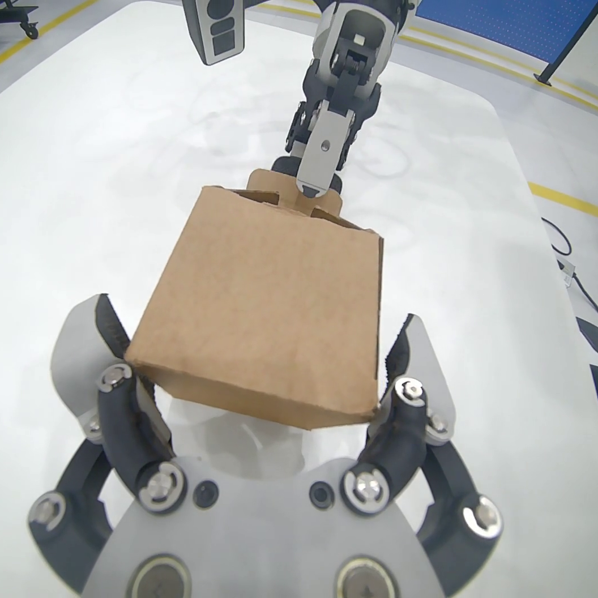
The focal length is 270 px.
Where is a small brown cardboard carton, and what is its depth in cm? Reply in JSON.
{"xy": [262, 314], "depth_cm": 9.1}
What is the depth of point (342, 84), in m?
0.151
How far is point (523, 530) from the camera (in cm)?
14.0
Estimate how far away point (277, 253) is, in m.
0.104
